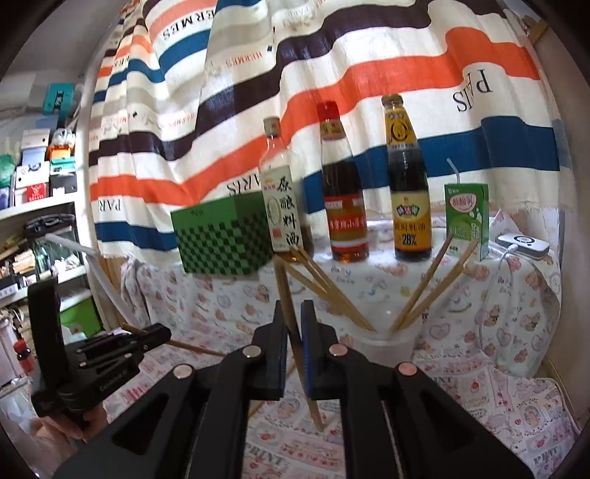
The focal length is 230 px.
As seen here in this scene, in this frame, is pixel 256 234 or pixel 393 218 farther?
pixel 256 234

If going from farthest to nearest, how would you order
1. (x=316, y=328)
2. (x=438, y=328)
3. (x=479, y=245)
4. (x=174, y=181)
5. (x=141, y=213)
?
(x=141, y=213) > (x=174, y=181) > (x=438, y=328) > (x=479, y=245) > (x=316, y=328)

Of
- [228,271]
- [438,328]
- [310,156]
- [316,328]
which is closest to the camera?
[316,328]

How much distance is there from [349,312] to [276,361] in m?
0.20

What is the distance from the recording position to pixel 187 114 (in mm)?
450

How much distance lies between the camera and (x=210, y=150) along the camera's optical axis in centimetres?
40.7

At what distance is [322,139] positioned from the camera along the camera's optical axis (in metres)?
0.32

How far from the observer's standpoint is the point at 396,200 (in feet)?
0.94

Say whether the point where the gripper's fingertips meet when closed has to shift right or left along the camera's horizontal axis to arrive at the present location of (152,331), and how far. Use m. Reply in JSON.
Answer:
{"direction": "left", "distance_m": 0.149}

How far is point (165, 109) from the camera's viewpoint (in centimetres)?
45.3

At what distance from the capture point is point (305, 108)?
1.071 feet

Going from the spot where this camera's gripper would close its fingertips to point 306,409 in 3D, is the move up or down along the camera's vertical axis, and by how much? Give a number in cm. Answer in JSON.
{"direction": "down", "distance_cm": 16.8}

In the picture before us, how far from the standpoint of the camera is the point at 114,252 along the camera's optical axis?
21.15 inches

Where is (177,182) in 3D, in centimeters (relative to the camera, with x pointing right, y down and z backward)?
(-27.3, -15.7, -46.8)

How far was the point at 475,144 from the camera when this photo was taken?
0.23 meters

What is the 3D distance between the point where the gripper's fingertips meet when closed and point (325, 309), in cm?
23.2

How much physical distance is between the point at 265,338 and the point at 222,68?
474 millimetres

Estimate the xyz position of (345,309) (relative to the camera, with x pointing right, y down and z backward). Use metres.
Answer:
(0.063, 0.073, -0.262)

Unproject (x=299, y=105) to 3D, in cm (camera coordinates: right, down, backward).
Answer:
(1.1, -24.3, -32.7)

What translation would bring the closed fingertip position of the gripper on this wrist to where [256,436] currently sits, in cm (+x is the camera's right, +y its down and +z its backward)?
(-4.4, 18.5, -6.6)

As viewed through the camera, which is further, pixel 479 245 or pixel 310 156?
pixel 310 156

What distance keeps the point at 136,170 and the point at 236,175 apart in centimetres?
26.7

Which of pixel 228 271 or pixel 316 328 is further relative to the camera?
pixel 228 271

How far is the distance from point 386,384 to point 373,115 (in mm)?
341

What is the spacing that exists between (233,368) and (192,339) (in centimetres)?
44.1

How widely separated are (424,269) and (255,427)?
0.30 meters

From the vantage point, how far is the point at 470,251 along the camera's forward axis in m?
0.19
